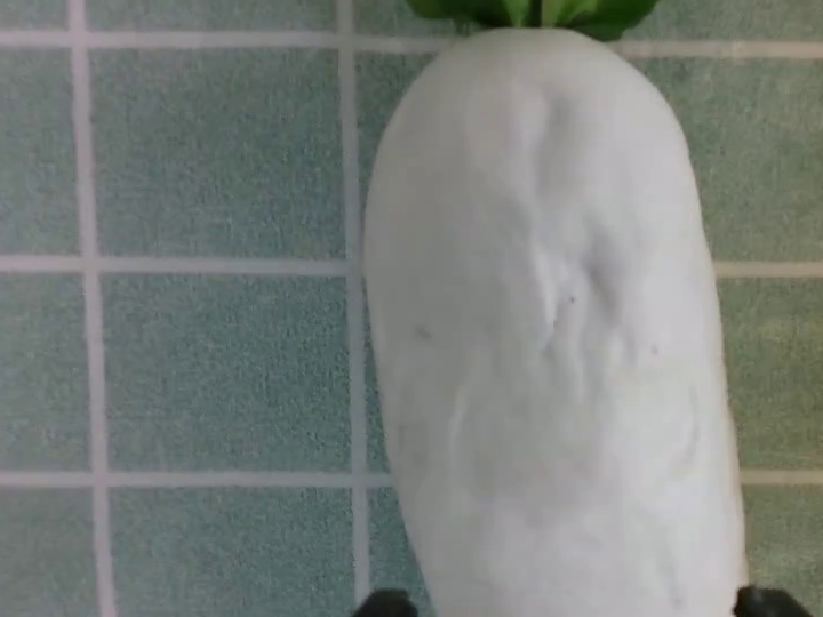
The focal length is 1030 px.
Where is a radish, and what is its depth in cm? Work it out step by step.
Position in the image: (550, 365)
Opposite edges: (382, 404), (723, 362)
Size in pixels = sqrt((723 - 382)^2 + (404 - 362)^2) = 344 px
True size ≈ 5.1 cm
Distance = focal length * true size / size in pixels = 1030 * 5.1 / 344 = 15.3 cm
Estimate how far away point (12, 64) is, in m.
0.185
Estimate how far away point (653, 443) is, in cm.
14.4
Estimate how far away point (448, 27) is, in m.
0.186
